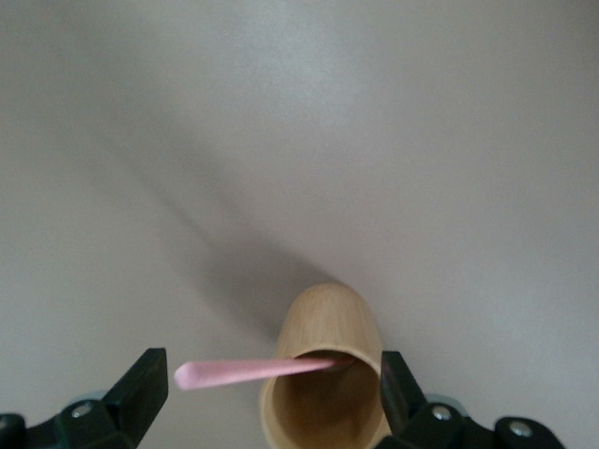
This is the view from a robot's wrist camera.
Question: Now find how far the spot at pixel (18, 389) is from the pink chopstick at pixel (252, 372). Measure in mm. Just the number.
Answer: 340

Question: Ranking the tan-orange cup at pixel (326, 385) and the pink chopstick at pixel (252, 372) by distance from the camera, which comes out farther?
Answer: tan-orange cup

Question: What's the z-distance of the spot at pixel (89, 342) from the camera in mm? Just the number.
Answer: 341

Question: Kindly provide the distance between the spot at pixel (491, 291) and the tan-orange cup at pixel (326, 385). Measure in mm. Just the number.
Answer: 160

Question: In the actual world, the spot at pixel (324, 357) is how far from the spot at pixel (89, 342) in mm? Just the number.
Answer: 236

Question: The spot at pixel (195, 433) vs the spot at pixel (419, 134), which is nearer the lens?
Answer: spot at pixel (419, 134)

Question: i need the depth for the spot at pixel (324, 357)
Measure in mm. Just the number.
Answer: 247

